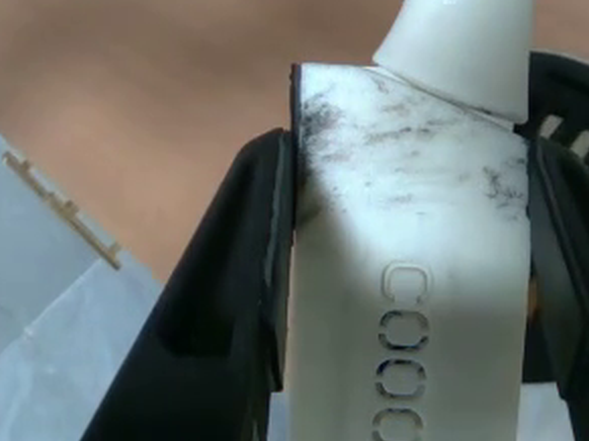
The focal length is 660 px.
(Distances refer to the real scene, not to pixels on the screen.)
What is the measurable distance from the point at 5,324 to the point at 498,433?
1493mm

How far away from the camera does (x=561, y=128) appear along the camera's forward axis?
25.5 centimetres

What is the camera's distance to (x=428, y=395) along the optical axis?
0.133 m

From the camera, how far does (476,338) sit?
0.431ft

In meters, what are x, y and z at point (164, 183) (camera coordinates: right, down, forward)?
(-0.106, -0.032, 0.561)

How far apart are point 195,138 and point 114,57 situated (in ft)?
0.513

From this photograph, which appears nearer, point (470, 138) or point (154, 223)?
point (470, 138)

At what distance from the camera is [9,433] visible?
146.1 centimetres

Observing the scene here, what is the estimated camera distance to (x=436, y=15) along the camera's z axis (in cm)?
12.8

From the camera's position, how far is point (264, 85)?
59.3 centimetres

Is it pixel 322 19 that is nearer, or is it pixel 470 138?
pixel 470 138

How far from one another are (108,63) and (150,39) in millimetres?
48

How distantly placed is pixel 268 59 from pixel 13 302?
1.046 metres

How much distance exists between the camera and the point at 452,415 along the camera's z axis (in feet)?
0.440

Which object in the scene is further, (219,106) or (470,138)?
(219,106)

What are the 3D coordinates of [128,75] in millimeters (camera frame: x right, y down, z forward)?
(-158, -140, 646)

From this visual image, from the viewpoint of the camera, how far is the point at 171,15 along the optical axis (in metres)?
0.681

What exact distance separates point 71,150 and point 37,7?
9.36 inches

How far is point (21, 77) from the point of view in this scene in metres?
0.683

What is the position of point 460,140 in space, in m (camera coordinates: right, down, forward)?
(0.034, -0.016, 0.130)

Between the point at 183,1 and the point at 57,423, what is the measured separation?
105.5cm
